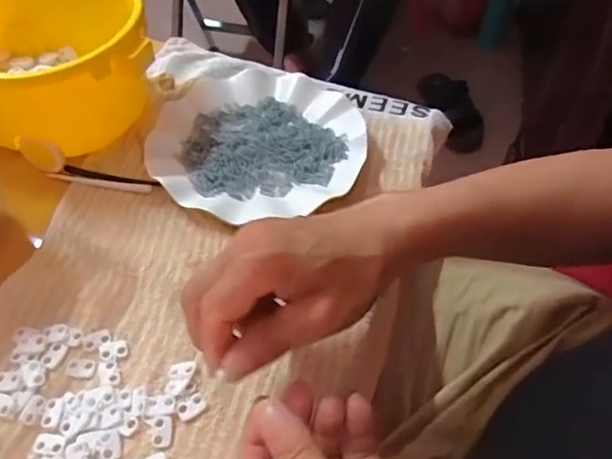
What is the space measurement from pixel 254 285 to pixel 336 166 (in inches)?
8.55

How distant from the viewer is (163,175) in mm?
459

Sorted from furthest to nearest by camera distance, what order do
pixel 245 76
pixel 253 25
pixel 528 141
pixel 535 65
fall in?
1. pixel 535 65
2. pixel 253 25
3. pixel 528 141
4. pixel 245 76

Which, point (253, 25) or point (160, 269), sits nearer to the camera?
point (160, 269)

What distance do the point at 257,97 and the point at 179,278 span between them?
0.211 metres

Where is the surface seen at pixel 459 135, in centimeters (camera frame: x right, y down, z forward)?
(35.9, -22.0, 131.0)

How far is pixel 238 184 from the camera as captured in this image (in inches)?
18.50

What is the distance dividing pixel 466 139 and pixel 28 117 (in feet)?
3.501

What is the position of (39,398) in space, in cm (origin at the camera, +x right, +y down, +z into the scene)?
(-17.0, 10.8, 35.6)

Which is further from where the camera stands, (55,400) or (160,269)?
(160,269)

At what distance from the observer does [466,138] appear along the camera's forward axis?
1.315m

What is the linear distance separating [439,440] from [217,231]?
0.745 ft

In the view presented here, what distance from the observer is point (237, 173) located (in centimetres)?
47.6

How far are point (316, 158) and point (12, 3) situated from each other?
0.339 m

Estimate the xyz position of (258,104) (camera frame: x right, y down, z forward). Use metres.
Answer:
(-0.045, -0.118, 0.529)

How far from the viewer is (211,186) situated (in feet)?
1.516

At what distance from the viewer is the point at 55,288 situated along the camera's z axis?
41.1 cm

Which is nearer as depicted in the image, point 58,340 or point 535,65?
point 58,340

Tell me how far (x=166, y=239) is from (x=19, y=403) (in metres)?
0.150

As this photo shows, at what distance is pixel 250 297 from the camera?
28.7 cm

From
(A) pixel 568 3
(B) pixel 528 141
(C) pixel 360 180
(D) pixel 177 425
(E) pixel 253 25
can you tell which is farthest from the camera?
(A) pixel 568 3

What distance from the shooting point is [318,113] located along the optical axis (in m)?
0.523

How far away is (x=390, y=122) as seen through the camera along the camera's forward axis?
1.769 ft
